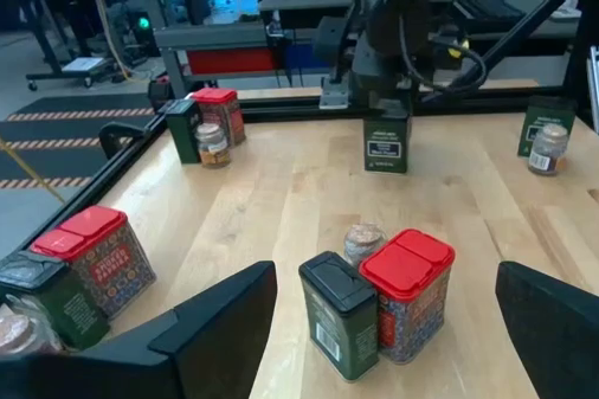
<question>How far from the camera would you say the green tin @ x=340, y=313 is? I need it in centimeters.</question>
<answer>About 24.4 cm from the camera.</answer>
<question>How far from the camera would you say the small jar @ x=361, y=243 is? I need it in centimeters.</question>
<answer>About 33.1 cm from the camera.</answer>
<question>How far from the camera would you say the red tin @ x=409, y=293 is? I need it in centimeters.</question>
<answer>About 25.2 cm from the camera.</answer>
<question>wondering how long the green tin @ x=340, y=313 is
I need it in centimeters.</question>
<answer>My estimate is 9.7 cm.</answer>
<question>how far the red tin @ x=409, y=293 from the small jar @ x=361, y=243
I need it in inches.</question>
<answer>I get 3.5 in.</answer>
